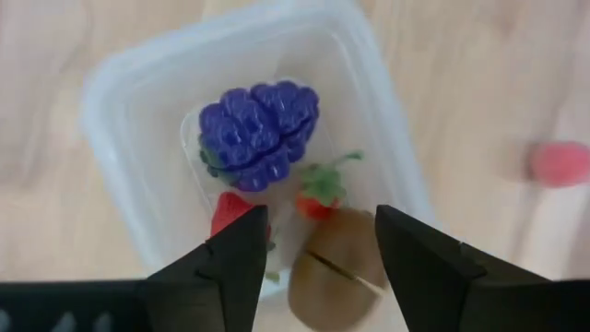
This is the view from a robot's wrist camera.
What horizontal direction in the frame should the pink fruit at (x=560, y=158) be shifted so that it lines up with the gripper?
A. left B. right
A
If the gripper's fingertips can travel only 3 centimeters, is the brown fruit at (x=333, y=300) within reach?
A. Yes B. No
B
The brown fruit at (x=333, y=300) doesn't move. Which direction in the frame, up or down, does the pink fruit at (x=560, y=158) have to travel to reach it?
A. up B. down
B
